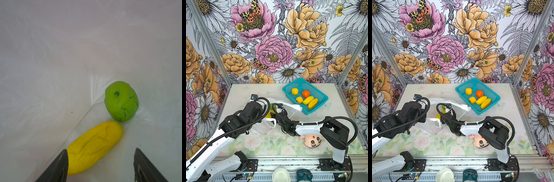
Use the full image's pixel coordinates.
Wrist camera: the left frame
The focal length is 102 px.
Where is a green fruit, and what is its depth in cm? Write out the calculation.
Pixel: (121, 101)
Edges: (106, 108), (136, 93)
Size in pixels = √((136 − 106)² + (108 − 93)²) = 34 px
Actual size ≈ 6.0 cm
Depth = focal length × actual size / size in pixels = 102 × 6.0 / 34 = 18.0 cm
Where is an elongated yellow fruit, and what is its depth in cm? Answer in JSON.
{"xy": [93, 146], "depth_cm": 17.0}
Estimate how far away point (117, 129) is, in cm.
18.5
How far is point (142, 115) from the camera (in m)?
0.221
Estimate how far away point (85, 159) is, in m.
0.162
